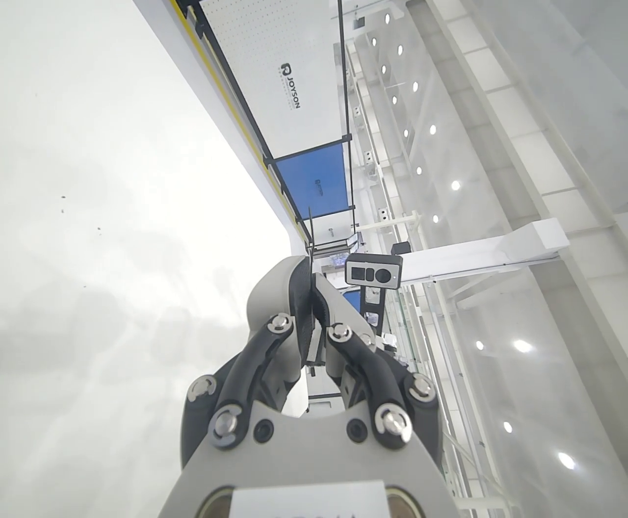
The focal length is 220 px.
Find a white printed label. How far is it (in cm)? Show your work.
Location: (347, 499)
Endpoints: (232, 499), (386, 499)
Span in the image = 386 - 232 = 154 px
Actual span ≈ 3.3 cm
Distance = focal length × actual span / span in the image = 220 × 3.3 / 154 = 4.7 cm
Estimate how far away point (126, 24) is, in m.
0.230
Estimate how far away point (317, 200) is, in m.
2.377
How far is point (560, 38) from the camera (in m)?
2.602
